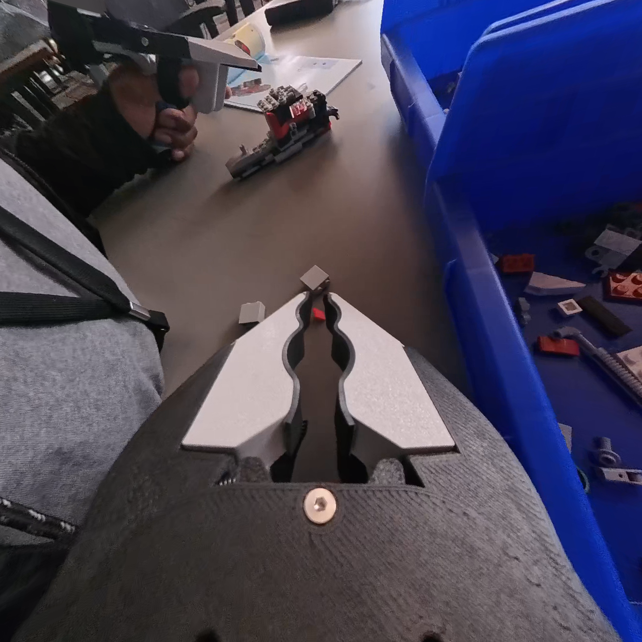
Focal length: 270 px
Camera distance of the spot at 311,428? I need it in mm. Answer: Approximately 159 mm.
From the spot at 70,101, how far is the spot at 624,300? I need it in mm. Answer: Approximately 5201 mm.
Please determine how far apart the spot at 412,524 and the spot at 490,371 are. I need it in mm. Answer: Approximately 75 mm.
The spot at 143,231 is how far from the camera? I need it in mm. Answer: Approximately 300 mm.
